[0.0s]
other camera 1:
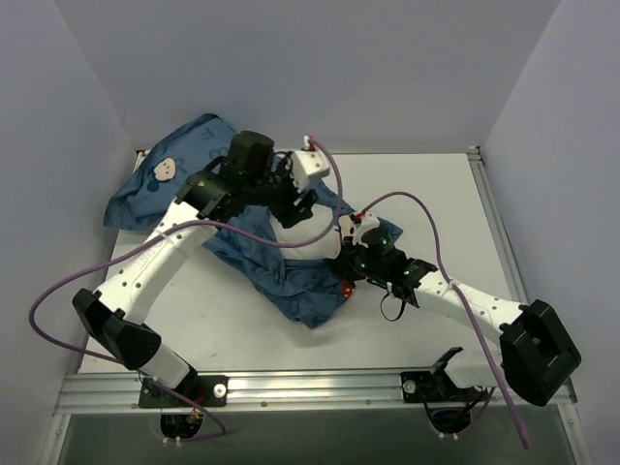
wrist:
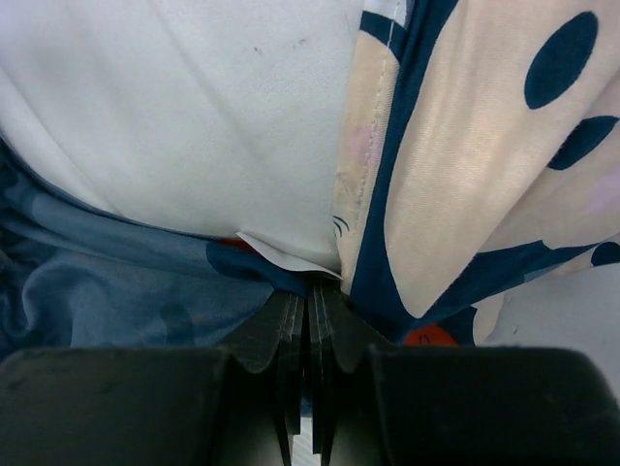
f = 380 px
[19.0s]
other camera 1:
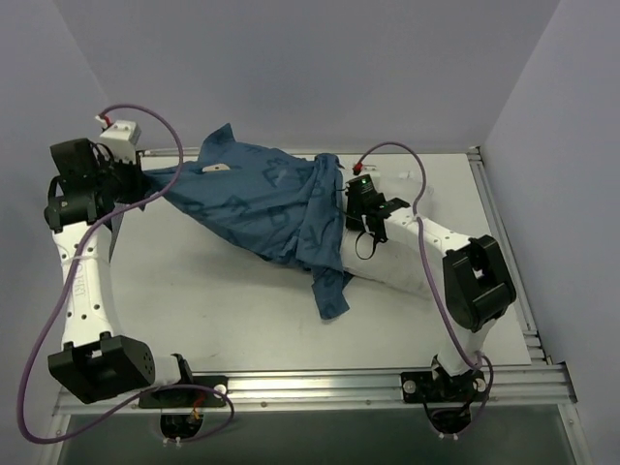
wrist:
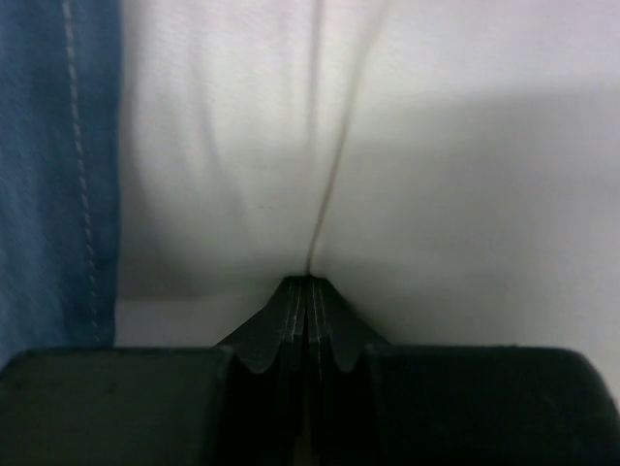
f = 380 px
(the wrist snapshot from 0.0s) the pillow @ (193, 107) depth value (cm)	11.6
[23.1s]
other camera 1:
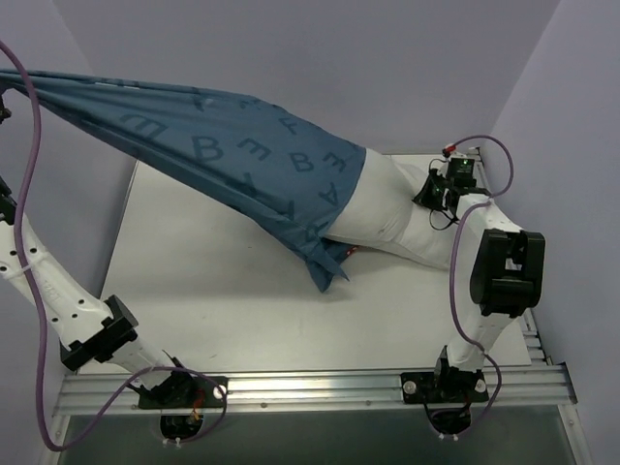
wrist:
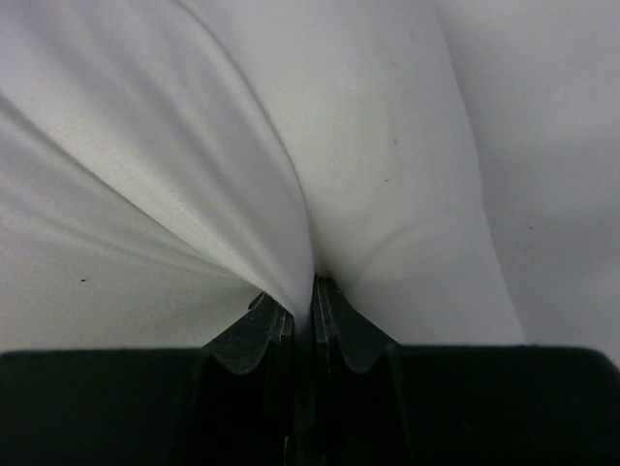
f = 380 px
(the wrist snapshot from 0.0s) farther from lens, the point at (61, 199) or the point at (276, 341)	point at (61, 199)
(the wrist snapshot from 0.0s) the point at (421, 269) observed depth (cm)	11.5
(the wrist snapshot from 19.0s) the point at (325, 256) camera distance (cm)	14.7
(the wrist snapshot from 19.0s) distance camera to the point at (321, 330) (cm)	9.0
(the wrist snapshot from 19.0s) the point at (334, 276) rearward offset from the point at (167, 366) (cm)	11.9
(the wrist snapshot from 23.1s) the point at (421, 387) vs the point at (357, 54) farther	point at (357, 54)
